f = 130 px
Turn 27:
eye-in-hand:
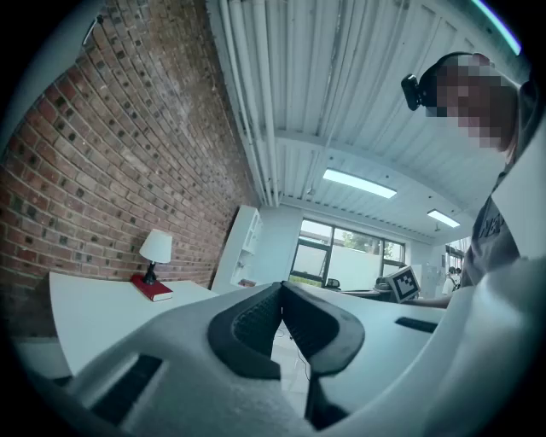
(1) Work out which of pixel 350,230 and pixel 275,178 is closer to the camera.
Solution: pixel 275,178
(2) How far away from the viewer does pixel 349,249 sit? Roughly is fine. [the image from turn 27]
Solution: 11 feet
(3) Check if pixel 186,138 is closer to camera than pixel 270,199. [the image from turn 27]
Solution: yes
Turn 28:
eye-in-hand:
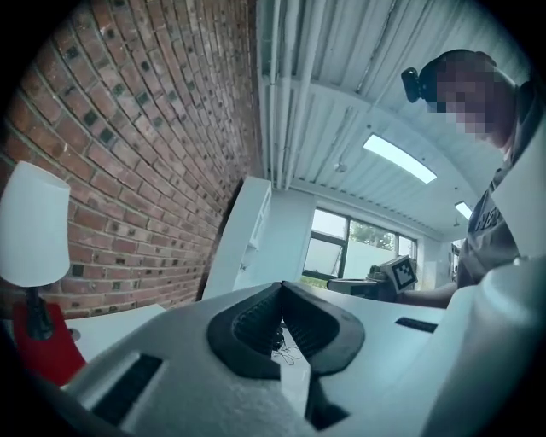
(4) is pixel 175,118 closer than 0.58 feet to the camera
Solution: no
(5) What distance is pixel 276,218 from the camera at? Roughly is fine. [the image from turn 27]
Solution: 11 feet
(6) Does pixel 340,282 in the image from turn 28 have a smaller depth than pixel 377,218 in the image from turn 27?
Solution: yes
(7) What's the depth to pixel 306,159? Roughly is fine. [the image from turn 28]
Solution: 7 feet
